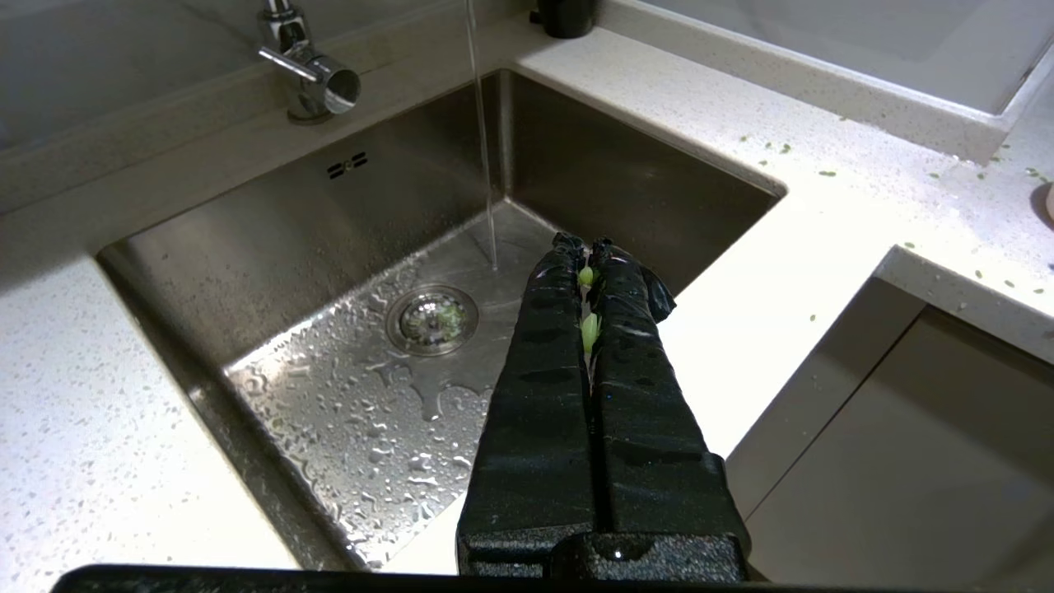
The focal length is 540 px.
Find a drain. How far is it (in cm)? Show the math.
Pixel: (433, 315)
Opposite edges: (386, 320), (478, 320)
Size in pixels = 478 - 386 = 92 px
True size ≈ 11.3 cm
Depth = focal length * true size / size in pixels = 540 * 11.3 / 92 = 66.3 cm
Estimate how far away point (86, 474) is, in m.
0.32
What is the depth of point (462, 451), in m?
0.56
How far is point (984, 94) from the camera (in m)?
0.50
